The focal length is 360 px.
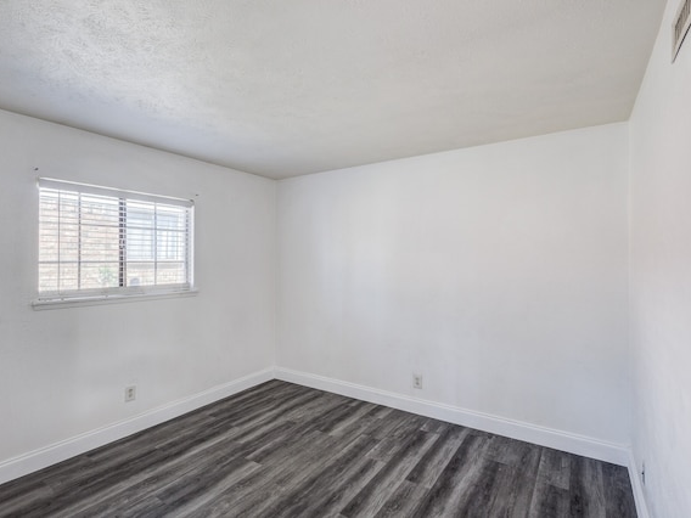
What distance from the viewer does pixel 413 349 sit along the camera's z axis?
340 centimetres

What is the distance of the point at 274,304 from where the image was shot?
14.3ft

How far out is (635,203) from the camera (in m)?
2.27

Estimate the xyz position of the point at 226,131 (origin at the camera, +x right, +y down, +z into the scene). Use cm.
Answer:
(-90, -96, 269)

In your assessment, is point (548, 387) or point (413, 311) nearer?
point (548, 387)

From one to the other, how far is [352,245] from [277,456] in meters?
2.06

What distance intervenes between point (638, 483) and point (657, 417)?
0.81 m

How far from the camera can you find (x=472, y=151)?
10.1 feet

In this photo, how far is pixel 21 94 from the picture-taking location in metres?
2.06

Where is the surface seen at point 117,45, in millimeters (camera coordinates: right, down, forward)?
(-1020, -954, 1589)

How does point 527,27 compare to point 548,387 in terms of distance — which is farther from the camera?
point 548,387

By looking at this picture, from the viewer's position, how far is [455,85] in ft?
6.60

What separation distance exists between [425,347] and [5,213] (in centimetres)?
331

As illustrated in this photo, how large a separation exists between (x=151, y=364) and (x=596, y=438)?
3.54 meters

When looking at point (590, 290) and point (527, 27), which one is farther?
point (590, 290)

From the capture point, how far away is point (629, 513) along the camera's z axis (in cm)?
205

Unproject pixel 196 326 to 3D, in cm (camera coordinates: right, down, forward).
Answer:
(-145, 66, 346)

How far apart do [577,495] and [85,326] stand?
11.6ft

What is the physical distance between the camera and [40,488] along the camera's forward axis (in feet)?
7.30

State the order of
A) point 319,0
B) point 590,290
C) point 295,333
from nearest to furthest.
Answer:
1. point 319,0
2. point 590,290
3. point 295,333

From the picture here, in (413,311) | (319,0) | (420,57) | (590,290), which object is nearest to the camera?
(319,0)

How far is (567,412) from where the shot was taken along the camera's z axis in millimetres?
2695

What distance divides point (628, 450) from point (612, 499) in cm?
48
